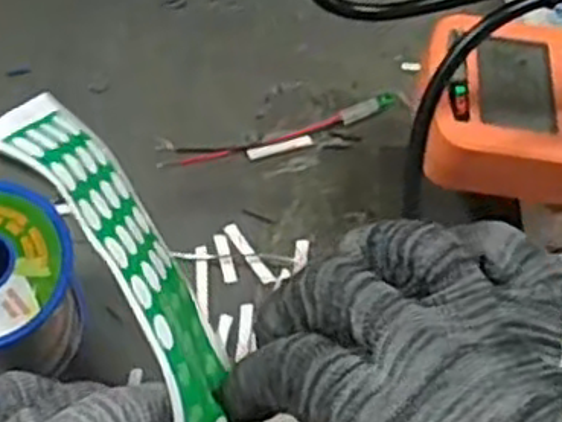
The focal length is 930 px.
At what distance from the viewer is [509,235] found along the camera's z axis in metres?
0.287

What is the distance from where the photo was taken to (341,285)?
0.267 m

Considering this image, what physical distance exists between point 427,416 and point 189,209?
200 mm

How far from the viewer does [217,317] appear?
39.2 centimetres

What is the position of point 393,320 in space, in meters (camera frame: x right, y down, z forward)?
(0.029, 0.029, 0.261)

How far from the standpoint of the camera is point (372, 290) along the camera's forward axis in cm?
26.5

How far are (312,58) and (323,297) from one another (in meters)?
0.222

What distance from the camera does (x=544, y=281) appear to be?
281 millimetres

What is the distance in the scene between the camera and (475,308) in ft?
0.873

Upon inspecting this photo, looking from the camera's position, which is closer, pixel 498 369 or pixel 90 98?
pixel 498 369

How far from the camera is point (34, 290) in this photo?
0.327 metres

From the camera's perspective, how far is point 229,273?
0.402m

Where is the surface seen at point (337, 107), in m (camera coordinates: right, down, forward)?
(0.026, -0.050, 0.451)

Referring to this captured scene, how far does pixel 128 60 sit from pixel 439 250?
23.9 centimetres

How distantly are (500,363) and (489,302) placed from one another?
1.9 cm

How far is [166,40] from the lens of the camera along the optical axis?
0.461 metres

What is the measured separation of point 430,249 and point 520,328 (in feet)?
0.114

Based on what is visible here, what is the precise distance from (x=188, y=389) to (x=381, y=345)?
0.183 ft

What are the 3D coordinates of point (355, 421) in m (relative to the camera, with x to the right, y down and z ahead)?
(0.018, 0.052, 0.244)
